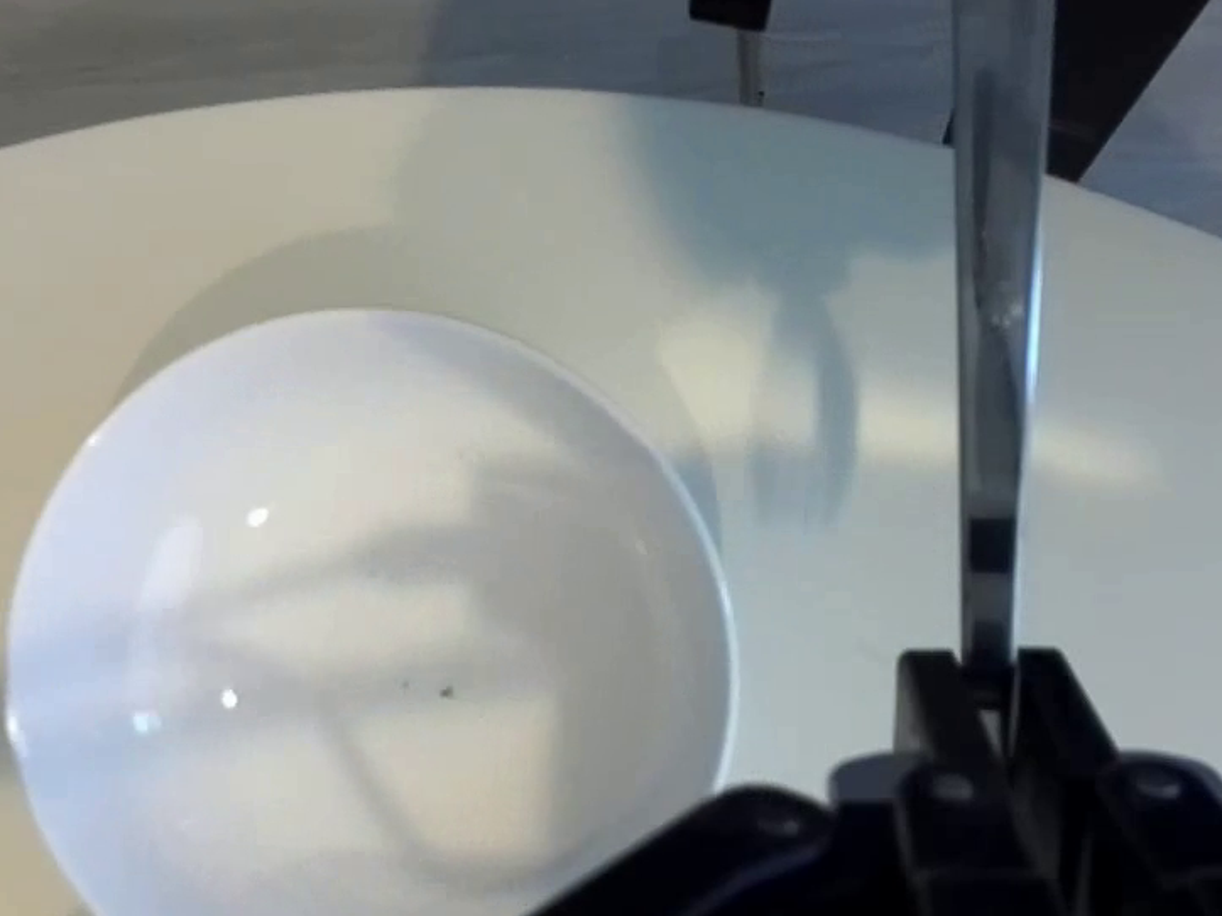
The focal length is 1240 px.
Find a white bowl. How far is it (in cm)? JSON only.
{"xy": [372, 665], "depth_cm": 34.3}
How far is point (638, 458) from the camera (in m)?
0.298
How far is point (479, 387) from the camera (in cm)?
31.7
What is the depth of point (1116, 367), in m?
0.343
